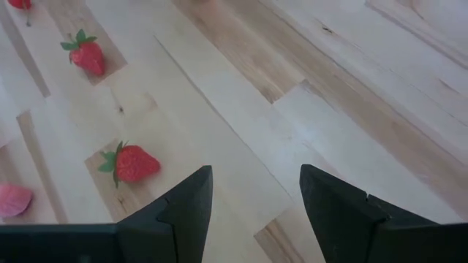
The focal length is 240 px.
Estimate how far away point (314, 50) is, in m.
0.244
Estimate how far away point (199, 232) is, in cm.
8.0
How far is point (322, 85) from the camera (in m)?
0.229
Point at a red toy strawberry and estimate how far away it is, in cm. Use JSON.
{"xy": [86, 58], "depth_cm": 25.1}
